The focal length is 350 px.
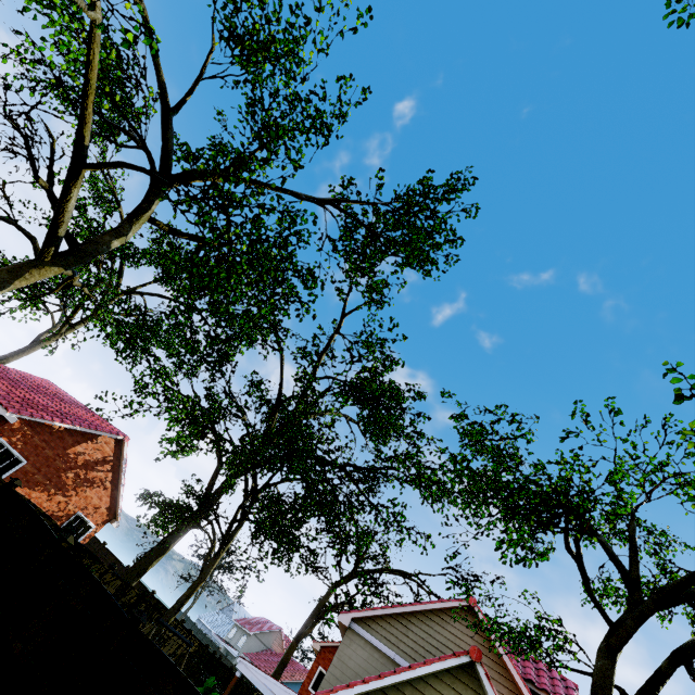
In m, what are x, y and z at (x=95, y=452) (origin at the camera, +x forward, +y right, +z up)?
(20.53, -14.92, -6.19)

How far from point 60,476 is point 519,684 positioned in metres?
23.6

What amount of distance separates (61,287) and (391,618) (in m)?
16.6

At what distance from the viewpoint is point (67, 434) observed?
18969 millimetres

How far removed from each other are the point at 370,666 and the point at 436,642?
2.68 metres

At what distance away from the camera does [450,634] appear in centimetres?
1382

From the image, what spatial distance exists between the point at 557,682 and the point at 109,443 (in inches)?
976

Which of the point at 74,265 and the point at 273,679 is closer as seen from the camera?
the point at 74,265

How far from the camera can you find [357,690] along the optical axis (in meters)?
8.93

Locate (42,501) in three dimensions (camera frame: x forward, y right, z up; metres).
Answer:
(18.86, -16.53, -8.34)

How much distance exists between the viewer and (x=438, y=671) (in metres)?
9.30

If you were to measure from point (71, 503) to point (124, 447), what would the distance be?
3.81m

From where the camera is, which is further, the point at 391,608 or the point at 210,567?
the point at 210,567

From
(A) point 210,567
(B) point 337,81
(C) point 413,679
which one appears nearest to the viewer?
(B) point 337,81

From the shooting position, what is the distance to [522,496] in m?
8.58

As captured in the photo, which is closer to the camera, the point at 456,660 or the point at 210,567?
the point at 456,660

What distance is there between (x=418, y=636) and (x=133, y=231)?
1708cm

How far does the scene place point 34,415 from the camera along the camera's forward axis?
17.2m

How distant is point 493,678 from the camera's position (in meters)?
12.8

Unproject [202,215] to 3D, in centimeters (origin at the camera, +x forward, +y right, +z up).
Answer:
(615, -257, 233)

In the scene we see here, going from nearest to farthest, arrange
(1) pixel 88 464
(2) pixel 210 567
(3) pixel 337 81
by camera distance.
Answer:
(3) pixel 337 81 < (2) pixel 210 567 < (1) pixel 88 464

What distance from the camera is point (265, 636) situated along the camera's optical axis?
186 ft

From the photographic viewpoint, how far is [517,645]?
9.07 meters
